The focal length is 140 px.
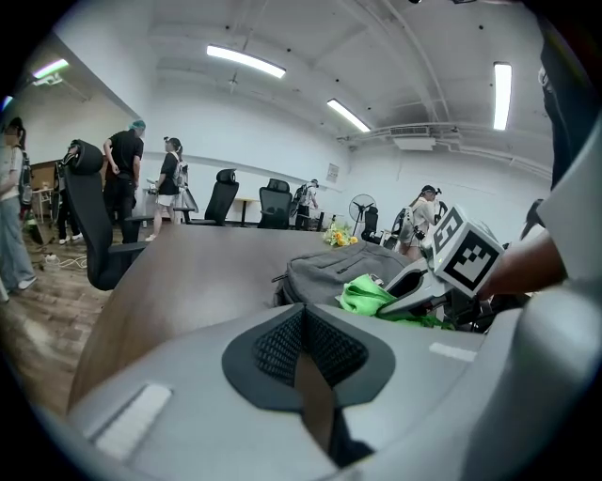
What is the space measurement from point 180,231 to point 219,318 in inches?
17.98

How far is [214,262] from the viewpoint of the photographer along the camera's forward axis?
33.6 centimetres

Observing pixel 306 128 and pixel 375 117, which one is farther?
pixel 306 128

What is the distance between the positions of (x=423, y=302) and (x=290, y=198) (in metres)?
2.060

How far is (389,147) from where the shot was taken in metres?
3.247

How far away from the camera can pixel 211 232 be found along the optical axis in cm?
52.8

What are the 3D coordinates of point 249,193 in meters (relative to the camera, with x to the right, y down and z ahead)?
(-1.242, -1.041, 3.194)

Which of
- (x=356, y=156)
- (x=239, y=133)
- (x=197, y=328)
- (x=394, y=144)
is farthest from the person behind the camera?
(x=356, y=156)

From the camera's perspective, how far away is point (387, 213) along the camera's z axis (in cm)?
345.6

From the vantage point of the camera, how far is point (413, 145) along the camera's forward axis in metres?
2.389

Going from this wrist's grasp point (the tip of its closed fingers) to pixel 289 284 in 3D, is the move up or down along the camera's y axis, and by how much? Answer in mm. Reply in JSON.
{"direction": "down", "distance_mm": 32}

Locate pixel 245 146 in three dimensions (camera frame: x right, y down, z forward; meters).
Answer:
(-1.254, -2.005, 2.702)

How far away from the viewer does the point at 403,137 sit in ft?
7.679

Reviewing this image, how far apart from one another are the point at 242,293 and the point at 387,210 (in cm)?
408.9

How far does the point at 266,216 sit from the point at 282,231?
2.910ft

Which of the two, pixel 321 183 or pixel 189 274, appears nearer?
pixel 189 274

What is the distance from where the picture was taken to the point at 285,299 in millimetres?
238

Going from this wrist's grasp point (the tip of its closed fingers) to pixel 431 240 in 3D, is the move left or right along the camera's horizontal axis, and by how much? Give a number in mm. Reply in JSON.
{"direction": "right", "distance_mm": 178}

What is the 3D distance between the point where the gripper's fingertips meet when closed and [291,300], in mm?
130

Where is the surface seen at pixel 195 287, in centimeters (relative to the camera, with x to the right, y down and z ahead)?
(-21.1, 10.2, 23.3)

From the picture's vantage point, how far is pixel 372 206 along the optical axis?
347.9 centimetres

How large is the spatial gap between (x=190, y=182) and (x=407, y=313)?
142.10 inches

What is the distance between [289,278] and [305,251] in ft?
1.038

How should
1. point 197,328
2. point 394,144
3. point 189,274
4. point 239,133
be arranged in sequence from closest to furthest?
point 197,328 → point 189,274 → point 239,133 → point 394,144

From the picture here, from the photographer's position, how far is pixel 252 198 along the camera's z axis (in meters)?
3.264

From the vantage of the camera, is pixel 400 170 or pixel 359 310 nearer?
pixel 359 310

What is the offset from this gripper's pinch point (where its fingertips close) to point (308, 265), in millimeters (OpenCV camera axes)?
(8, 11, 201)
